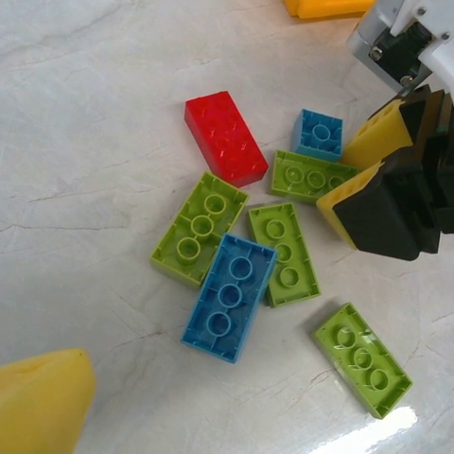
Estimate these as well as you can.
> For a vector drawn from the blue brick near 237,278 to the small green brick near 347,340 in image coordinates, does its horizontal component point left or right?
right
> Which sits closer to the frame's right border: the small green brick near 347,340 or the blue brick near 237,278?
the small green brick
